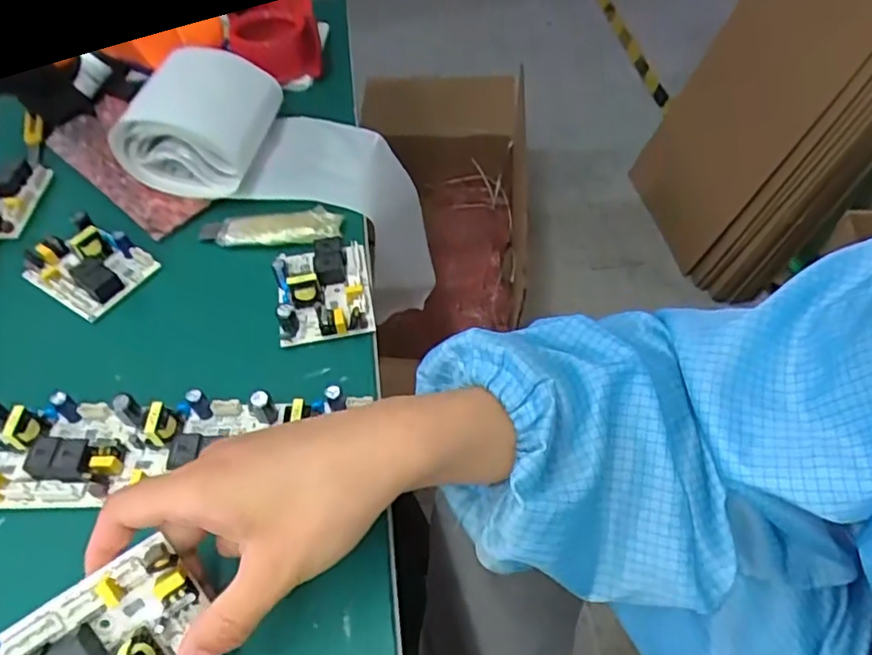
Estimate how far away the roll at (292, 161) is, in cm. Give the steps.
Opposite edges: (130, 102), (435, 279)
True span ≈ 32.2 cm
Span in the image = √((435 - 130)² + (279 - 102)²) = 353 px
Focal length ≈ 630 px
Distance = focal length × true span / span in the image = 630 × 32.2 / 353 = 57.5 cm
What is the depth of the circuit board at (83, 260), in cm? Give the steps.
Opposite edges: (22, 275), (160, 264)
True span ≈ 10.0 cm
Span in the image = √((160 - 22)² + (275 - 264)²) = 138 px
Distance = focal length × true span / span in the image = 630 × 10.0 / 138 = 45.7 cm
